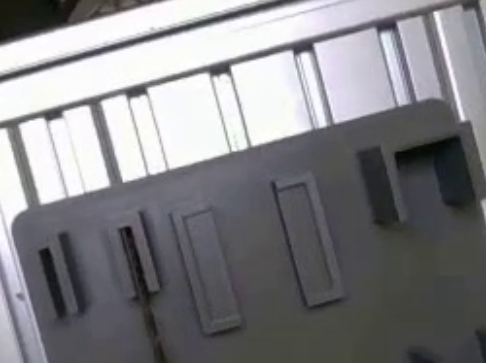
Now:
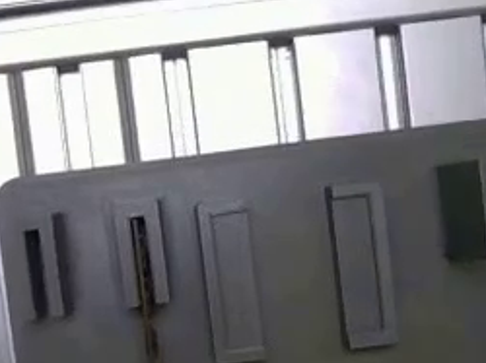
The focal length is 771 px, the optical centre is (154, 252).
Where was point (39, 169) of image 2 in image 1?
[43, 200]
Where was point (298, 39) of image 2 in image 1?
[234, 67]
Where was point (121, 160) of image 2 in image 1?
[106, 183]
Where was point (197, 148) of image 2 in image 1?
[165, 165]
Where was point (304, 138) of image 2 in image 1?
[249, 145]
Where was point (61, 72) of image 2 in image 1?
[49, 120]
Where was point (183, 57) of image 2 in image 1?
[144, 94]
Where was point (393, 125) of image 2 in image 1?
[320, 124]
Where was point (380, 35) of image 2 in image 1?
[299, 54]
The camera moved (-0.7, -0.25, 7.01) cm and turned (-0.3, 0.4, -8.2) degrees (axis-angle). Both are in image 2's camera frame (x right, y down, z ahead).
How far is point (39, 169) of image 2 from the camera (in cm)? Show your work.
Same point in image 1: (43, 200)
Lens distortion: small
Corrected for the turn = (43, 200) rotated by (0.3, -0.4, 8.2) degrees = (46, 180)
Disparity in y = 180 - 169 = 11 px
Pixels from centre = 180 - 252 = -72 px
Depth = (focal length * move down - pixels from centre * move ahead) / disparity = (771 * (-0.25) - (-72) * 7.01) / 11 = (-192.75 - (-504.72)) / 11 = 311.97 / 11 = 28.4 cm
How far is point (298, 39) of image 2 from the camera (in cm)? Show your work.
Same point in image 1: (234, 67)
Lens distortion: small
Corrected for the turn = (234, 67) rotated by (0.3, -0.4, 8.2) degrees = (255, 76)
Disparity in x = 255 - 298 = -43 px
Pixels from centre = 255 - 154 = 101 px
Depth = (focal length * move right - pixels from centre * move ahead) / disparity = (771 * (-0.7) - 101 * 7.01) / (-43) = (-539.7 - 708.01) / (-43) = -1247.71 / (-43) = 29.0 cm
